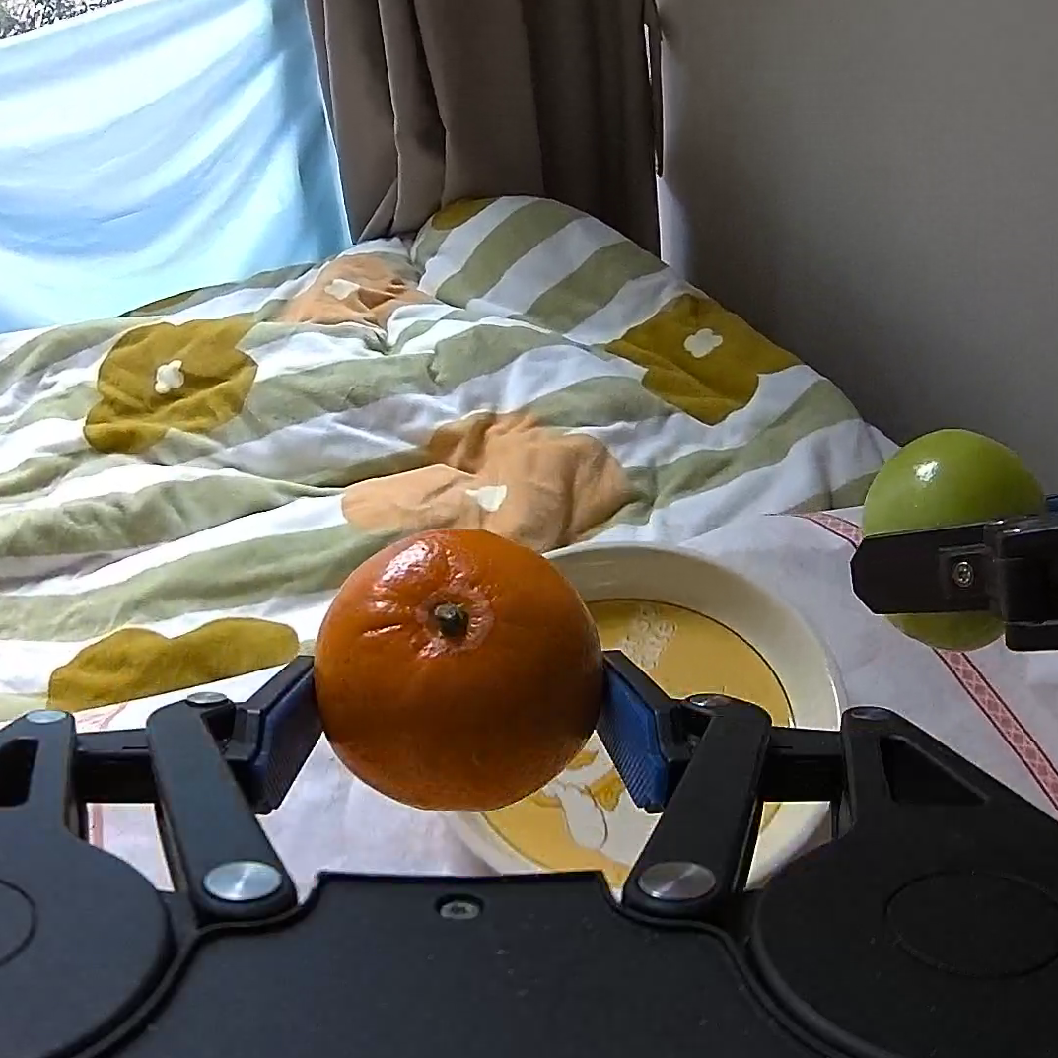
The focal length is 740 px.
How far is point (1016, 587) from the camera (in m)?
0.089
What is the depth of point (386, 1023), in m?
0.046
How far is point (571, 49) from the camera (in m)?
1.149
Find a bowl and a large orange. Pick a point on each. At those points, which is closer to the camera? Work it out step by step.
Bowl: pixel (687, 617), depth ≈ 37.5 cm
Large orange: pixel (458, 662), depth ≈ 12.2 cm
Comparison: 12.2 < 37.5
Closer: large orange
